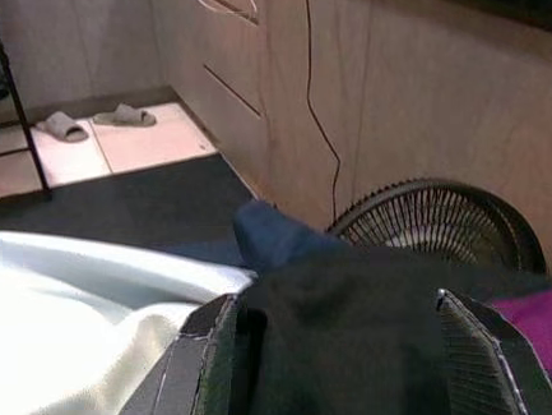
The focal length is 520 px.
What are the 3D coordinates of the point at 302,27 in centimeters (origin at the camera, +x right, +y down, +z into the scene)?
(5.4, -36.8, 109.8)

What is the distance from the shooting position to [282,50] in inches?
46.82

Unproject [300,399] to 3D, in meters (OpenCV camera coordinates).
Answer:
(0.006, 0.048, 0.126)

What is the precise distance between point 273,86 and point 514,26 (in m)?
0.66

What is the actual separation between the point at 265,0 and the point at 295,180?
0.41 meters

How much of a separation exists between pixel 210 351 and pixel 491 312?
0.05m

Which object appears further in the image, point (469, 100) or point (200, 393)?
point (469, 100)

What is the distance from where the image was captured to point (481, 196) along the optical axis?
632 millimetres

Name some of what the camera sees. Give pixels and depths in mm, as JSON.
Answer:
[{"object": "black garment", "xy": [356, 388], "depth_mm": 116}]

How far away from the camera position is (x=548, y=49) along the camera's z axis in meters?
0.64

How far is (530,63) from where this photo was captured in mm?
668

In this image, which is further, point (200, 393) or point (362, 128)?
point (362, 128)

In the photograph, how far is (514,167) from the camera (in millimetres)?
716

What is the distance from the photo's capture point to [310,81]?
3.654ft

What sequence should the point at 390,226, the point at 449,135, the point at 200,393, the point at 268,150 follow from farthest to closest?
1. the point at 268,150
2. the point at 449,135
3. the point at 390,226
4. the point at 200,393

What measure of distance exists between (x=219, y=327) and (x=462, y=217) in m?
0.60

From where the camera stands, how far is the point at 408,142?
0.89m

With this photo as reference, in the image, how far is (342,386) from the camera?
11.9 cm
